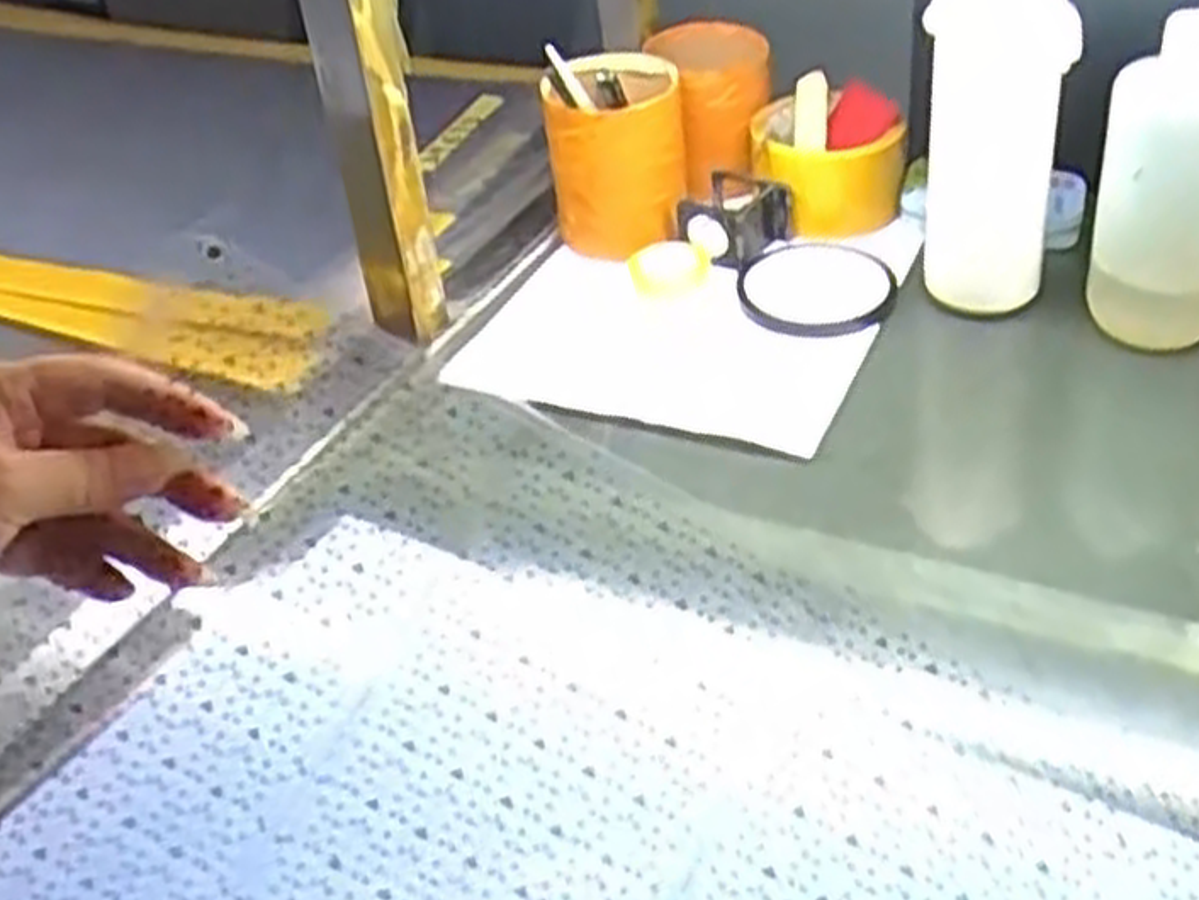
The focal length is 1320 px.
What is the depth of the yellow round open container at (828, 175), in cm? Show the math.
Endpoints: (751, 167), (905, 167)
Real span ≈ 9.7 cm
Span in the image = 905 - 751 = 154 px
Depth = focal length × real span / span in the image = 1320 × 9.7 / 154 = 83.1 cm
